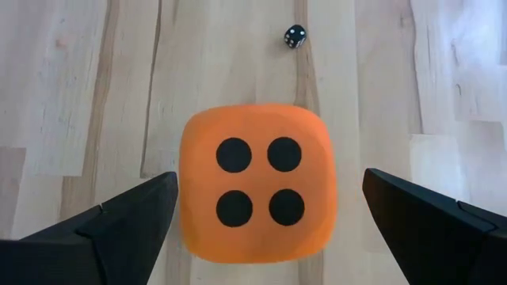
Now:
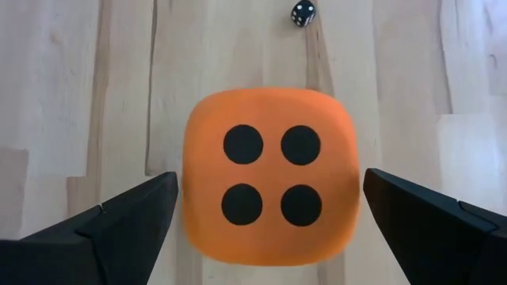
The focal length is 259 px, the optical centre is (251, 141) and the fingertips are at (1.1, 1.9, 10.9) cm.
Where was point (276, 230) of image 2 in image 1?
[265, 230]
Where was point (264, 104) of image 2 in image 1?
[255, 119]
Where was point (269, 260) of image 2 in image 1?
[258, 258]
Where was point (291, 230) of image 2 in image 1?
[278, 230]
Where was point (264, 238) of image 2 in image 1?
[255, 238]
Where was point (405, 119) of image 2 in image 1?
[381, 135]
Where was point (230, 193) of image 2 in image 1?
[224, 198]
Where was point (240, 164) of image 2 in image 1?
[231, 172]
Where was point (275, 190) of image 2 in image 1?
[263, 194]
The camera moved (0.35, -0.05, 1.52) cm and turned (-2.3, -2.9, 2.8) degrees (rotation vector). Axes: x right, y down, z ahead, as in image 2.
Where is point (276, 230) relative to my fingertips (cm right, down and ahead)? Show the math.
Match in image 1: (265, 230)
Lens distortion: small
Without the rotation = (265, 230) rotated by (2.3, 2.9, -2.8) degrees = (282, 218)
Disparity in y = 218 − 230 = -12 px
Pixels from centre = 218 − 141 = 77 px
Depth = (focal length × move down − pixels from centre × move ahead) ÷ disparity = (259 × (-0.05) − 77 × 1.52) ÷ (-12) = (-12.95 − 117.04) ÷ (-12) = -129.99 ÷ (-12) = 10.8 cm
Right of the camera = (x − centre x) × depth ÷ focal length = (276 − 251) × 10.8 ÷ 259 = 1.0 cm
Down from the camera = (y − centre y) × depth ÷ focal length = (230 − 141) × 10.8 ÷ 259 = 3.7 cm
From the fingertips = (right, down, depth) − fingertips = (1.0, 3.7, 10.8) − (1.1, 1.9, 10.9) = (-0.1, 1.8, -0.1) cm
Between the fingers? maybe
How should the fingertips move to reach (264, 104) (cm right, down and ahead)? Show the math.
Match in image 1: (255, 119)
Lens distortion: small
Without the rotation = (255, 119) rotated by (2.3, 2.9, -2.8) degrees = (267, 108)
Disparity in y = 108 − 104 = 4 px, too small to triangulate
Depth ≈ 11.4 cm
Right of the camera = (x − centre x) × depth ÷ focal length = (264 − 251) × 11.4 ÷ 259 = 0.6 cm
Down from the camera = (y − centre y) × depth ÷ focal length = (104 − 141) × 11.4 ÷ 259 = -1.6 cm
From the fingertips = (right, down, depth) − fingertips = (0.6, -1.6, 11.4) − (1.1, 1.9, 10.9) = (-0.5, -3.5, 0.5) cm
Between the fingers? no
